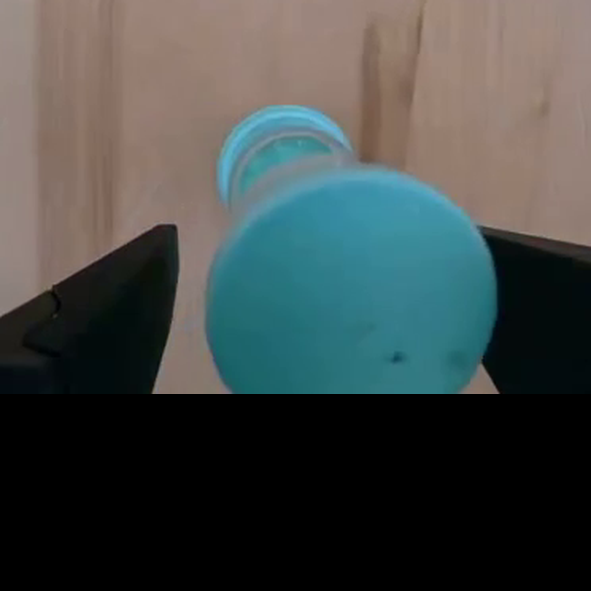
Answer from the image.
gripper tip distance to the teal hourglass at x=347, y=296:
4.2 cm.
